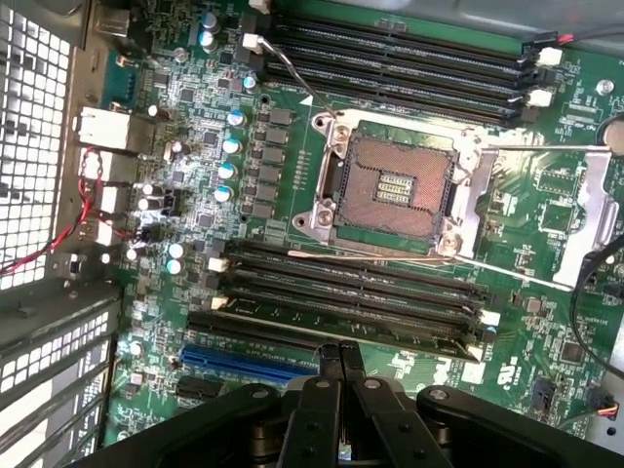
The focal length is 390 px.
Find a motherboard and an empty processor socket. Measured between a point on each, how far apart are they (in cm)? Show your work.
Motherboard: at (244, 166), depth ≈ 21.4 cm
Empty processor socket: at (394, 190), depth ≈ 21.1 cm
Difference across the image ≈ 8.4 cm
Depth difference = 21.4 − 21.1 = 0.3 cm
Straight-line distance = √(difference across the image² + depth difference²) = √(8.4² + 0.3²) = 8.4 cm
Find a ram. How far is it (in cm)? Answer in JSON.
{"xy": [336, 320], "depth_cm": 20.9}
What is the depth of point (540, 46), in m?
0.190
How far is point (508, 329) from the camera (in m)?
0.217
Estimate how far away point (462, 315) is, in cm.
21.2
